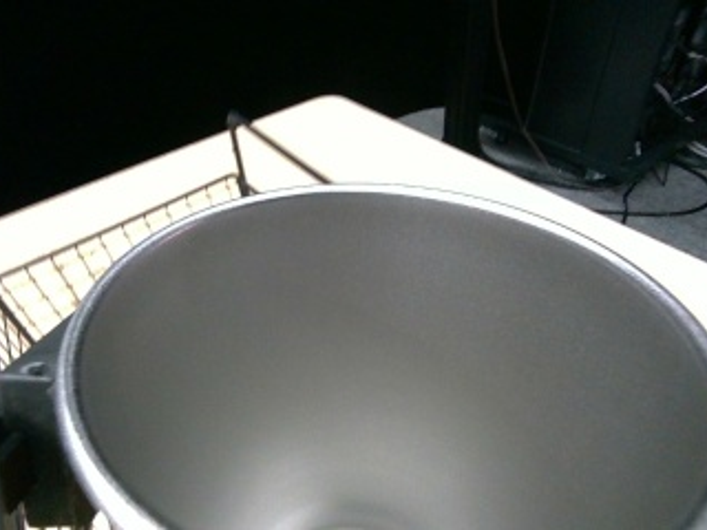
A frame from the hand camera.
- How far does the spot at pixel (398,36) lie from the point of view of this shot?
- 127.1 cm
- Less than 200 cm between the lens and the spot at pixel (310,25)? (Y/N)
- Y
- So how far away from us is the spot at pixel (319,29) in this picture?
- 110.3 cm
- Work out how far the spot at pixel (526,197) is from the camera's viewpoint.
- 38.0 cm
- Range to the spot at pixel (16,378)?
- 5.8 cm
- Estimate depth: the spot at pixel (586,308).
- 7.8 cm
